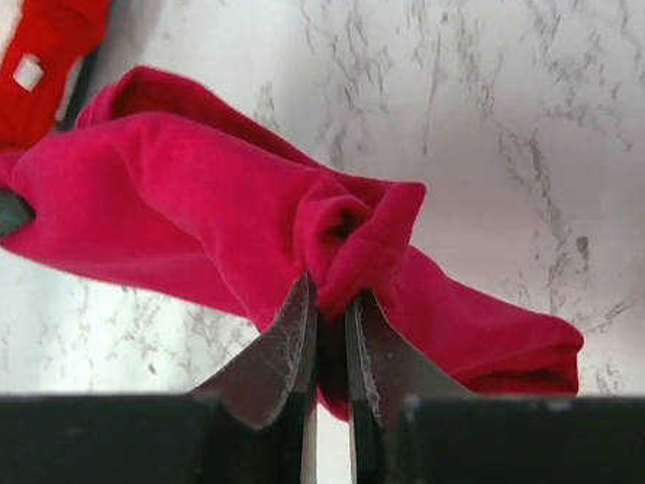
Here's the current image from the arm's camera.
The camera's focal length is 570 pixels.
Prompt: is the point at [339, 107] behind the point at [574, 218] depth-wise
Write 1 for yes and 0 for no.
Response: 1

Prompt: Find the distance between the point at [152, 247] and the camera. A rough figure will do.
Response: 22 centimetres

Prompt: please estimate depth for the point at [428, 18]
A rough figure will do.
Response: 39 centimetres

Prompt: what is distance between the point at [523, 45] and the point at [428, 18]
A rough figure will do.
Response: 7 centimetres

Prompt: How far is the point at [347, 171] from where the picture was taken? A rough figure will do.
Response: 42 centimetres

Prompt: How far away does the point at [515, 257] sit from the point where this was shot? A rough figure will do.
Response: 35 centimetres

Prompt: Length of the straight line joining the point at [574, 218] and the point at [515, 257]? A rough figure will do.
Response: 4 centimetres

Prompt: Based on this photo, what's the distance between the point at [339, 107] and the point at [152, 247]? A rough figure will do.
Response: 25 centimetres

